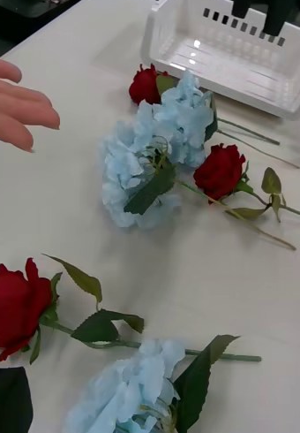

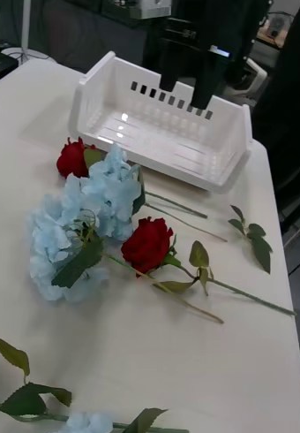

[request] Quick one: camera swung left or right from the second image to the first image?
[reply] left
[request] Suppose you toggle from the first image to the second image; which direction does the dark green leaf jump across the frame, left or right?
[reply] left
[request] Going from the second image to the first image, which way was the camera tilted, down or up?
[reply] down
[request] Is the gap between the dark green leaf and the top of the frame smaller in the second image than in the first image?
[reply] no
